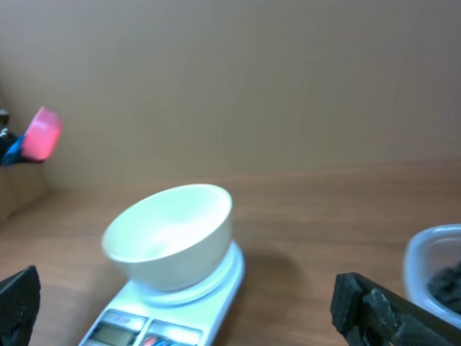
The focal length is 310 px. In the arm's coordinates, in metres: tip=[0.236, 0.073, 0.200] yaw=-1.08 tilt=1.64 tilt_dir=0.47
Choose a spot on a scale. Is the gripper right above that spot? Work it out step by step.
Scale: at (149, 317)
Where the gripper would land: below the image
Gap right in the image ≈ -0.110 m
Gap up in the image ≈ 0.199 m
Image right, in the arm's axes = (cos(yaw), sin(yaw)) = (cos(-1.08), sin(-1.08)) = (0.471, -0.882)
Image up, in the arm's axes = (-sin(yaw), cos(yaw)) = (0.882, 0.471)
Move = gap right * image right + gap up * image up = -0.110 * (0.471, -0.882) + 0.199 * (0.882, 0.471) = (0.124, 0.191) m
New position = tip + move = (0.236, 0.073) + (0.124, 0.191) = (0.360, 0.264) m
Length of the move = sqrt(0.124^2 + 0.191^2) = 0.228 m
Lined up (within 0.02 m)? 0.228 >= 0.02, so no
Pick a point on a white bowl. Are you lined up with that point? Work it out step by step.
White bowl: at (166, 241)
Where the gripper would land: below the image
Gap right in the image ≈ -0.091 m
Gap up in the image ≈ 0.313 m
Image right, in the arm's axes = (cos(yaw), sin(yaw)) = (cos(-1.08), sin(-1.08)) = (0.471, -0.882)
Image up, in the arm's axes = (-sin(yaw), cos(yaw)) = (0.882, 0.471)
Move = gap right * image right + gap up * image up = -0.091 * (0.471, -0.882) + 0.313 * (0.882, 0.471) = (0.233, 0.228) m
New position = tip + move = (0.236, 0.073) + (0.233, 0.228) = (0.469, 0.301) m
Length of the move = sqrt(0.233^2 + 0.228^2) = 0.326 m
Lined up (within 0.02 m)? 0.326 >= 0.02, so no
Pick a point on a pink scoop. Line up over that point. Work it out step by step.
Pink scoop: at (42, 135)
Where the gripper would land: below the image
Gap right in the image ≈ -0.205 m
Gap up in the image ≈ 0.334 m
Image right, in the arm's axes = (cos(yaw), sin(yaw)) = (cos(-1.08), sin(-1.08)) = (0.471, -0.882)
Image up, in the arm's axes = (-sin(yaw), cos(yaw)) = (0.882, 0.471)
Move = gap right * image right + gap up * image up = -0.205 * (0.471, -0.882) + 0.334 * (0.882, 0.471) = (0.198, 0.338) m
New position = tip + move = (0.236, 0.073) + (0.198, 0.338) = (0.434, 0.411) m
Length of the move = sqrt(0.198^2 + 0.338^2) = 0.392 m
Lined up already (within 0.02 m)? 0.392 >= 0.02, so no
